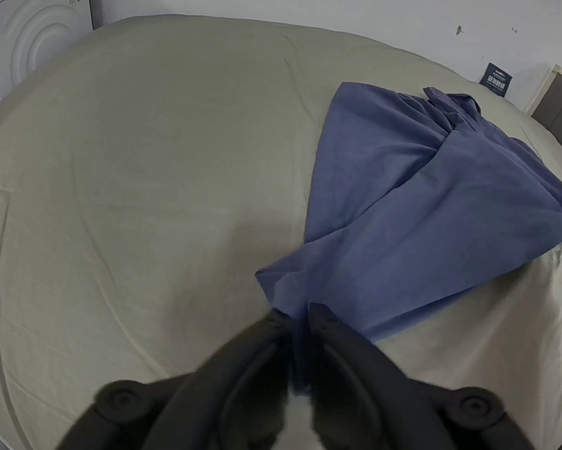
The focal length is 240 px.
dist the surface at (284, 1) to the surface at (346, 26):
257mm
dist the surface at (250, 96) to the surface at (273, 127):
75mm
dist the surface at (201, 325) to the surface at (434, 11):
1148mm
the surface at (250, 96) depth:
286mm
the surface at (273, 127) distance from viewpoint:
254mm
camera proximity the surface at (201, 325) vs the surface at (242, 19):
the surface at (201, 325)
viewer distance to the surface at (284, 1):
632mm
